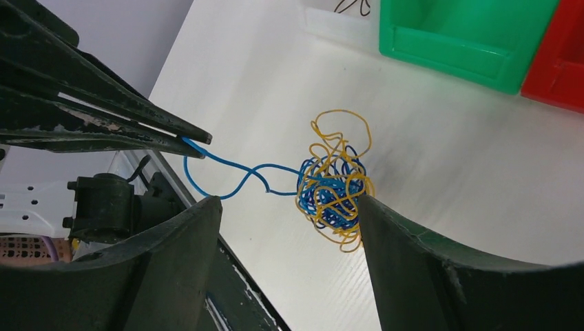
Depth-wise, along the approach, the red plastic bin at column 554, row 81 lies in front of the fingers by 78 mm.
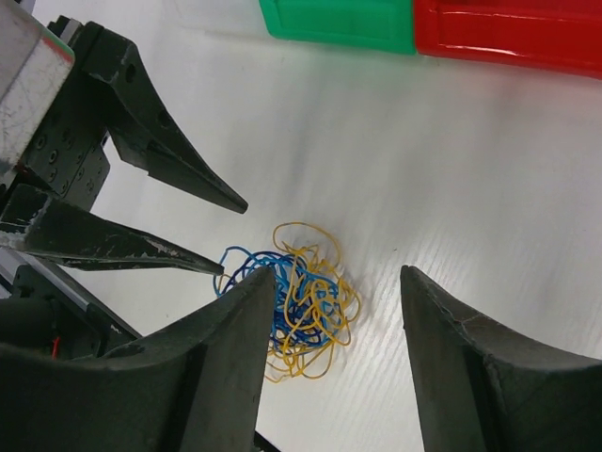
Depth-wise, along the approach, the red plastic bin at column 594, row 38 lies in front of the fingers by 108 mm.
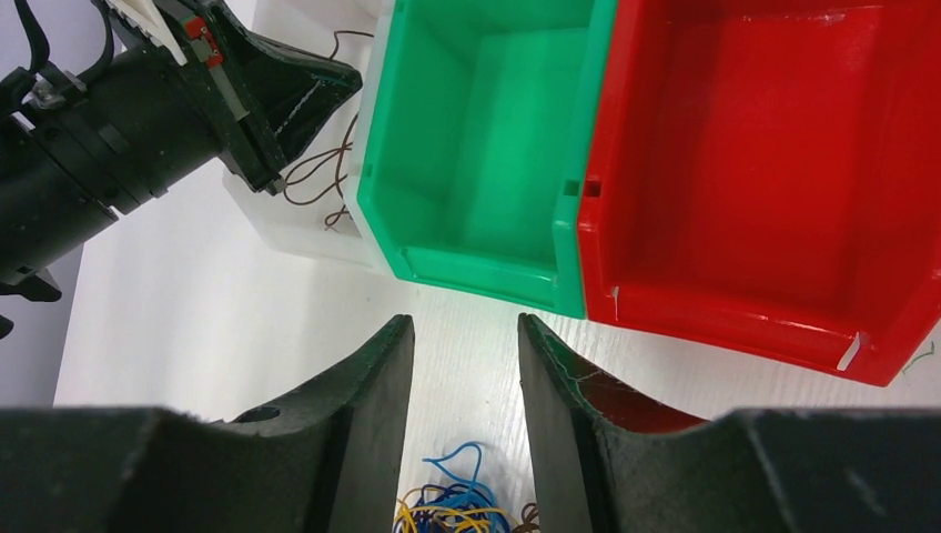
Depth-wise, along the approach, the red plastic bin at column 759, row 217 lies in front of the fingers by 86 mm.
